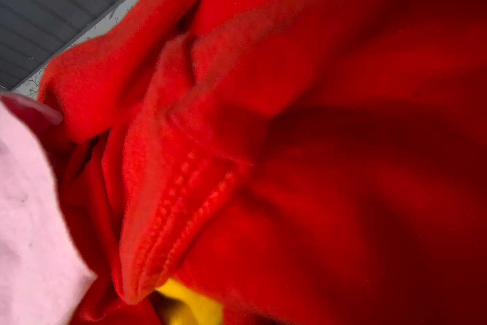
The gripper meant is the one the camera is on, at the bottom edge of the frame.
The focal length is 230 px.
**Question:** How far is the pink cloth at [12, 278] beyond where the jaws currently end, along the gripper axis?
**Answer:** 21 mm.

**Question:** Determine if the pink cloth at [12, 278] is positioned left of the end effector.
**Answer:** Yep.

